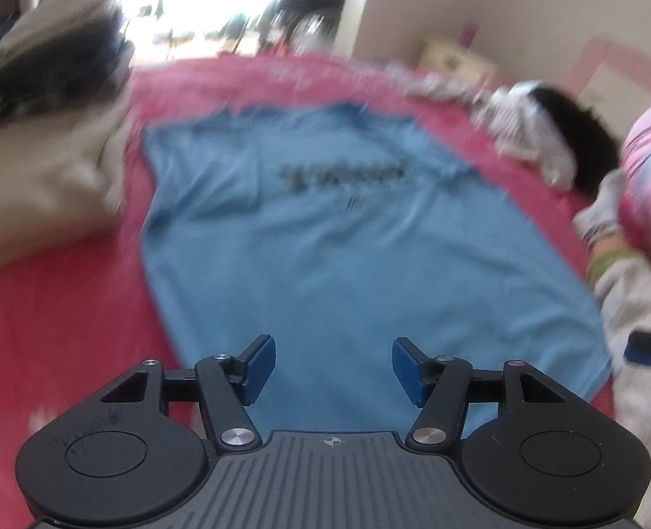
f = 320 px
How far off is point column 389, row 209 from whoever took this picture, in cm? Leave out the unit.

33.7

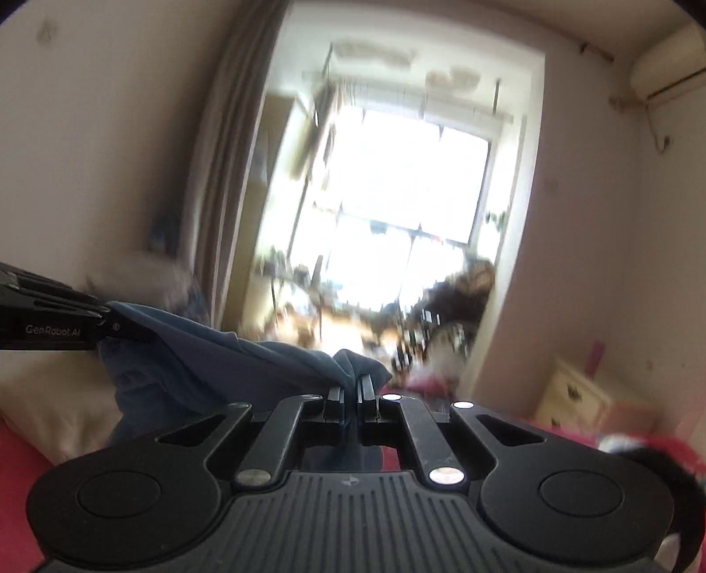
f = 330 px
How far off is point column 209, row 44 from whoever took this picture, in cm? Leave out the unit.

146.4

